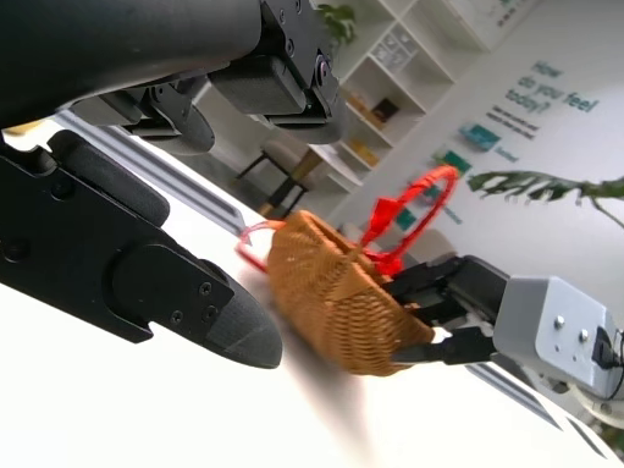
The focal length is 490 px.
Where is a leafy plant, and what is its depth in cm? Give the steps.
Position in the image: (338, 20)
Endpoints: (337, 7), (337, 42)
Size in the image = 42 − 7 = 35 px
Physical size ≈ 25.6 cm
Distance = focal length × physical size ÷ size in the image = 490 × 25.6 ÷ 35 = 358.4 cm
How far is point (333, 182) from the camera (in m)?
4.028
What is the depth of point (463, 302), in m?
0.398
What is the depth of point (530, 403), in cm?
90.4
